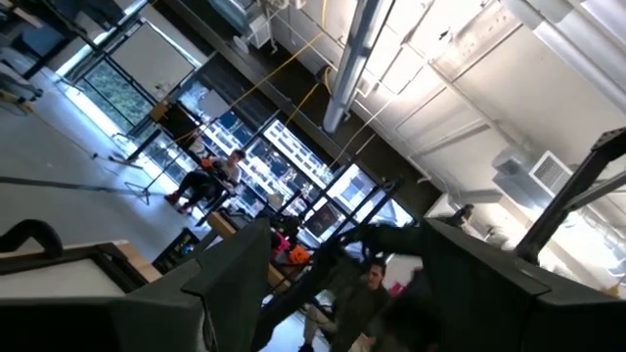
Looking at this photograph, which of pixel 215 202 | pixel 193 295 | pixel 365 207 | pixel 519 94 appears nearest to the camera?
pixel 193 295

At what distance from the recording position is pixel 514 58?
2486 millimetres

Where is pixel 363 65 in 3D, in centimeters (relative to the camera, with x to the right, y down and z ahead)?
(41.6, -100.0, 276.6)

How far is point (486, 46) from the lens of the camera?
2.584 meters

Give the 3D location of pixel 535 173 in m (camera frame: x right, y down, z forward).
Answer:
(1.997, -0.051, 2.852)

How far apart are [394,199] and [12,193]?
4399mm

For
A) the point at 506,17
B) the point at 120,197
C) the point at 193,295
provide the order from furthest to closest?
the point at 120,197 → the point at 506,17 → the point at 193,295

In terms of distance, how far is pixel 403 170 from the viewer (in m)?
5.092

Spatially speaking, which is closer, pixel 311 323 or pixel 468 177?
pixel 311 323

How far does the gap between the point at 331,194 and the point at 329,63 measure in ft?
6.243

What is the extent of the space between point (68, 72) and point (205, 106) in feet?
6.010

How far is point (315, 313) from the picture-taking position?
2.399m

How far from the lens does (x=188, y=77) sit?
4.546 metres

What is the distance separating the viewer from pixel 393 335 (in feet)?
1.127

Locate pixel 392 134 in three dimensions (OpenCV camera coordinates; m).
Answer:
(1.184, -0.690, 4.879)

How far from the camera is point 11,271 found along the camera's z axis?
49.2 centimetres

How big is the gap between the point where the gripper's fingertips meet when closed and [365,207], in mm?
4786

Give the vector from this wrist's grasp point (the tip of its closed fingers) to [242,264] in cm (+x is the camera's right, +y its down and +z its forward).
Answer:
(-2.8, 0.2, -3.2)

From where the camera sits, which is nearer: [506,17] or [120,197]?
[506,17]

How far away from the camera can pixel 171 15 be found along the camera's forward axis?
465.3 centimetres

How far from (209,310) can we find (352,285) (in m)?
0.308

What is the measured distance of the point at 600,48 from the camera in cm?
153.6

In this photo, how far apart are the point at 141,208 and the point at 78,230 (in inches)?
44.65

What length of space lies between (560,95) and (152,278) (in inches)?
117.69

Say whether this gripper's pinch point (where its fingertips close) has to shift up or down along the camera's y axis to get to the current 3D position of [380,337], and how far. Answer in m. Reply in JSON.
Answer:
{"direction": "down", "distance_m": 0.156}

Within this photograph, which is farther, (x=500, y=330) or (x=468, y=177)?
(x=468, y=177)

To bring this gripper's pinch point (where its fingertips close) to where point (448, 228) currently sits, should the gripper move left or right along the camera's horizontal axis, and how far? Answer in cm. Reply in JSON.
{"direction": "right", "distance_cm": 3.0}
